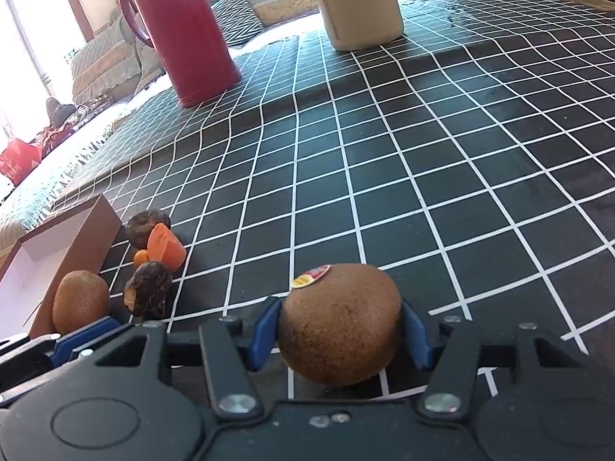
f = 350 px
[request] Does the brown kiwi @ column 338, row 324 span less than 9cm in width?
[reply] yes
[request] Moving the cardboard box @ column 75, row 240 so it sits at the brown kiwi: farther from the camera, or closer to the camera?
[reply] closer
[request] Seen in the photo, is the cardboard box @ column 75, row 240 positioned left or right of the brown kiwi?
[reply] left
